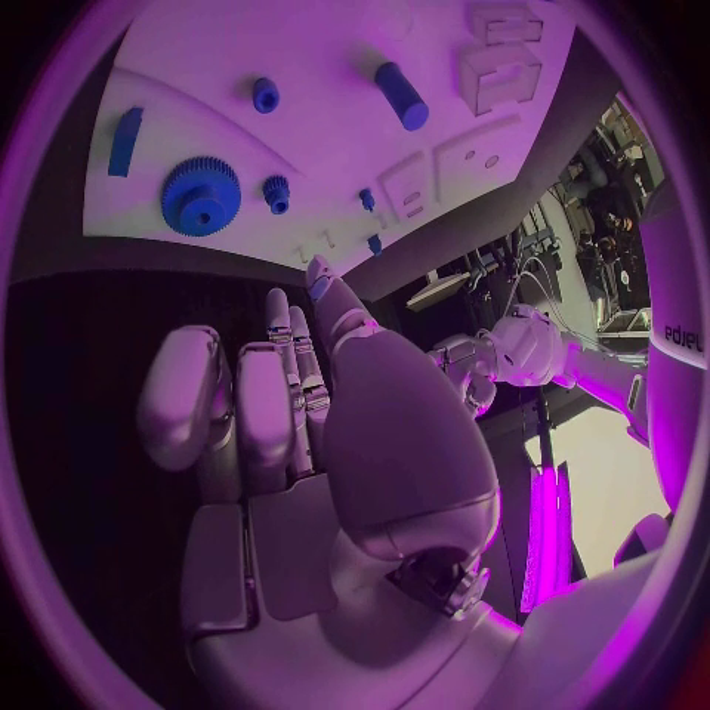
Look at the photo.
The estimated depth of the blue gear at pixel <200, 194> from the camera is 10 cm.
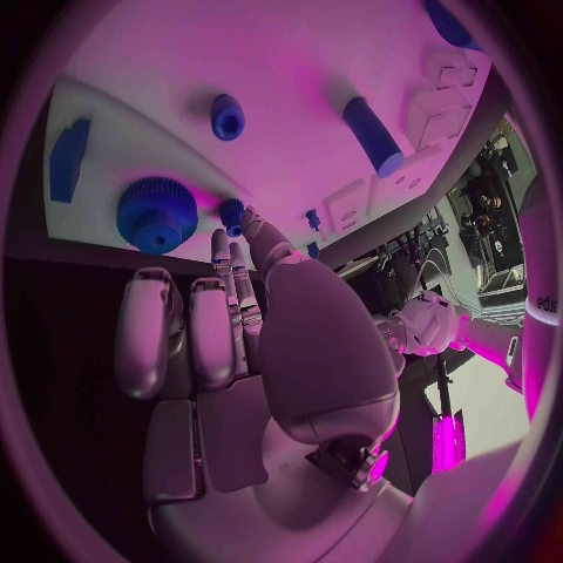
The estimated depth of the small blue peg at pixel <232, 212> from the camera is 12 cm.
